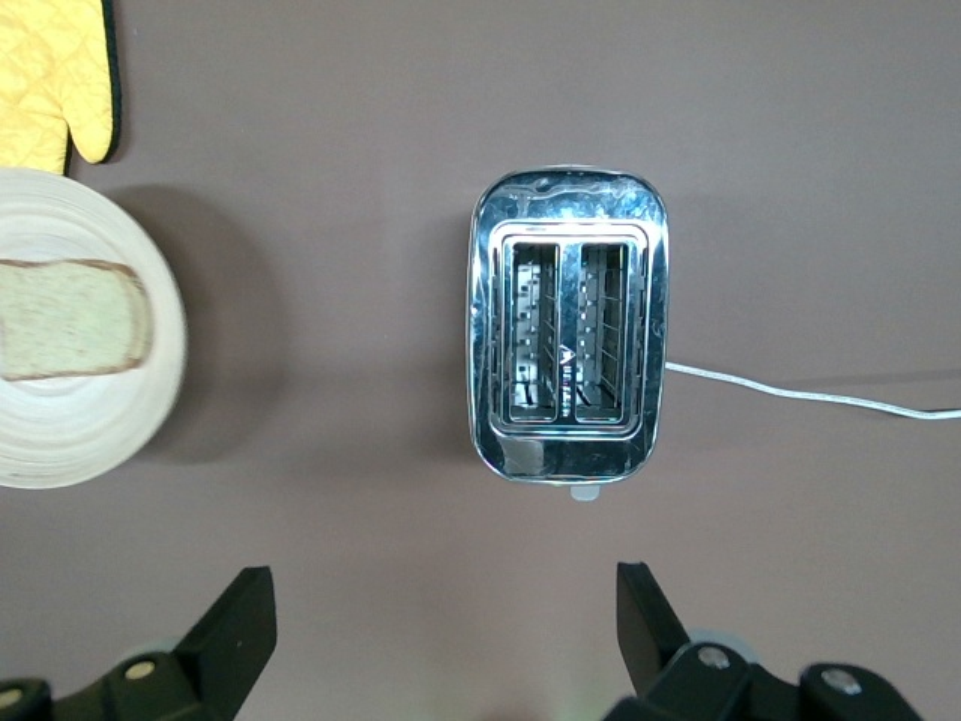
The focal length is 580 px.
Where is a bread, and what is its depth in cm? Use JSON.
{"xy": [75, 316], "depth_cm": 61.7}
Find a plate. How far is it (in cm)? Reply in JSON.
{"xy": [68, 428], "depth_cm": 65.1}
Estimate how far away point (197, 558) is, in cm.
68.4
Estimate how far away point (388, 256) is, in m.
0.62
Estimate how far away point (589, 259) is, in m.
0.47
